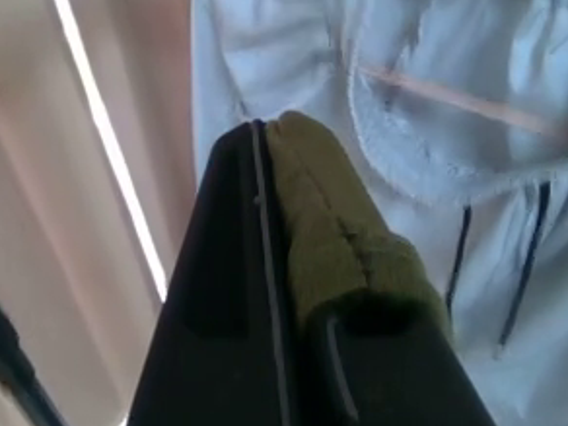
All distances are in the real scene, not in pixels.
**If I drew a straight line from pixel 487,156 to pixel 421,26, how long would it be?**
I get 8.7cm.

**How far into the scene is pixel 561,4, counting from the camera?**
It's about 31.9cm away.

**distance from camera to pixel 487,156?**
Approximately 38.7cm.

**Depth-wise, which is further back, pixel 284,30 or pixel 535,26?**
I'd go with pixel 284,30.

